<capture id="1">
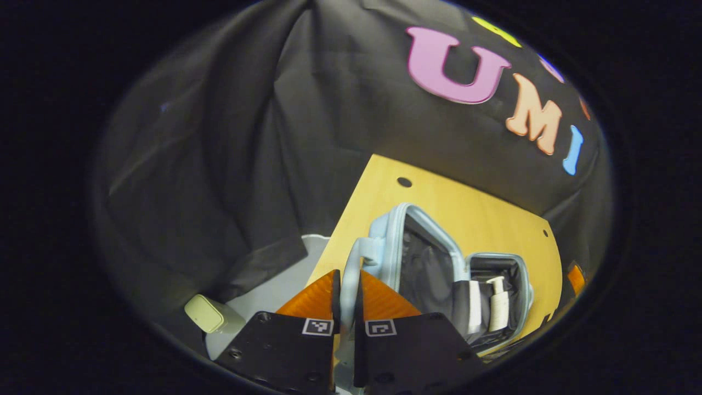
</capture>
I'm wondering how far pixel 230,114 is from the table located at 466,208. Around 79 centimeters
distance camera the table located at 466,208 Around 49 centimeters
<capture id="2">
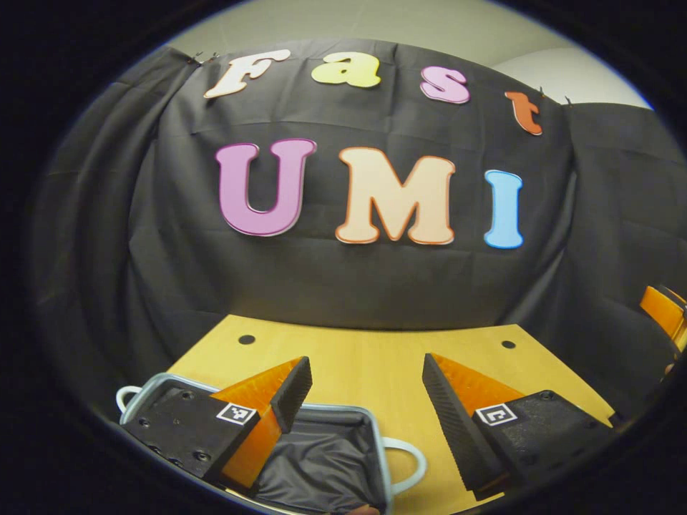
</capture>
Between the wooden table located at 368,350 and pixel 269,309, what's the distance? Around 34 centimeters
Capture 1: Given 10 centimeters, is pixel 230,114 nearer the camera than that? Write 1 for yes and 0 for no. 0
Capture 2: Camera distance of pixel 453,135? Around 53 centimeters
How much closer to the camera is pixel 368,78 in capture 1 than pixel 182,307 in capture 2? 28 centimeters
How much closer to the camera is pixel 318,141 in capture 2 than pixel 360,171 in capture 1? 17 centimeters
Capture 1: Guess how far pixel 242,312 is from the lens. Around 60 centimeters
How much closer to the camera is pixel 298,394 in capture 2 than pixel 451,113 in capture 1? 31 centimeters
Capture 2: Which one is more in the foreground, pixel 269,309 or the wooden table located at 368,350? The wooden table located at 368,350
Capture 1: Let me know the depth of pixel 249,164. Around 50 centimeters
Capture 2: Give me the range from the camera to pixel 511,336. Around 56 centimeters
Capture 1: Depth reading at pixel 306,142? Around 61 centimeters
